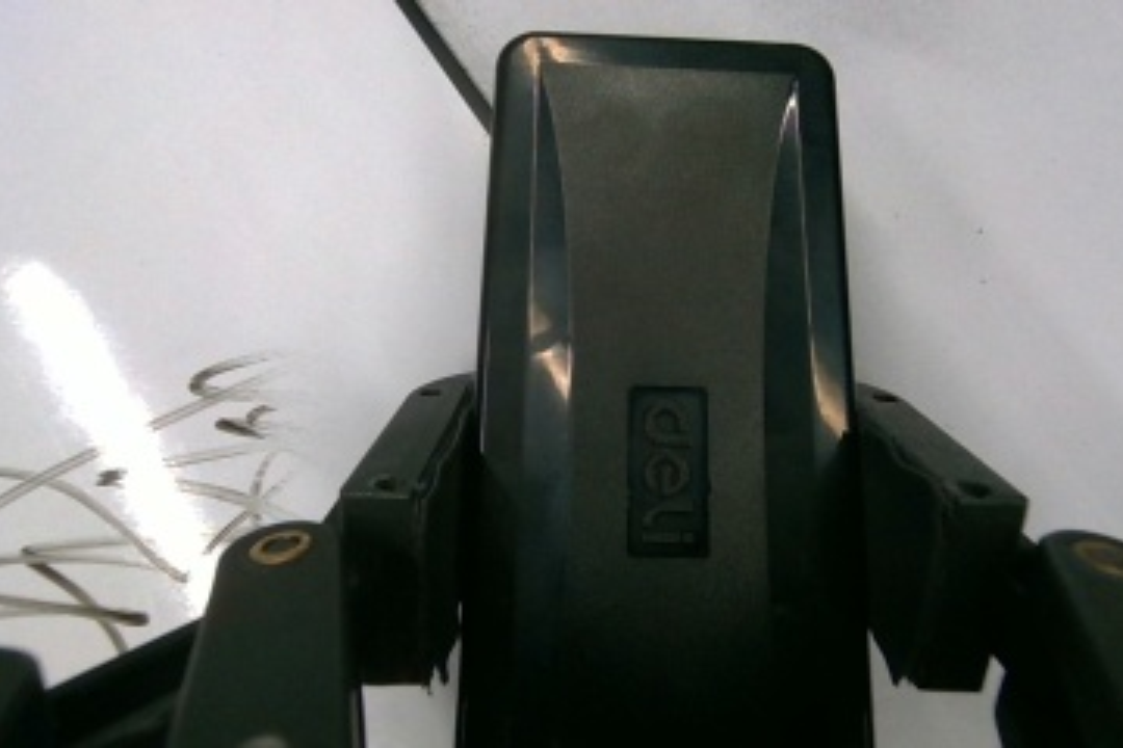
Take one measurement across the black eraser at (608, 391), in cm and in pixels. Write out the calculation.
Actual size ≈ 4.4 cm
Edge pixels: (478, 391), (850, 391)
Size in pixels = 850 - 478 = 372 px
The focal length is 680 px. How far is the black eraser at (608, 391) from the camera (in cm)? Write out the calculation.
Depth = focal length × actual size / size in pixels = 680 × 4.4 / 372 = 8.0 cm
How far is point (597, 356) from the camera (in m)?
0.079
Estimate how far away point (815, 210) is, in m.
0.083
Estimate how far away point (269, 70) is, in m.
0.124
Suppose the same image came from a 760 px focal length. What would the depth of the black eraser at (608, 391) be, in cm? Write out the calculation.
Depth = focal length × actual size / size in pixels = 760 × 4.4 / 372 = 9.0 cm
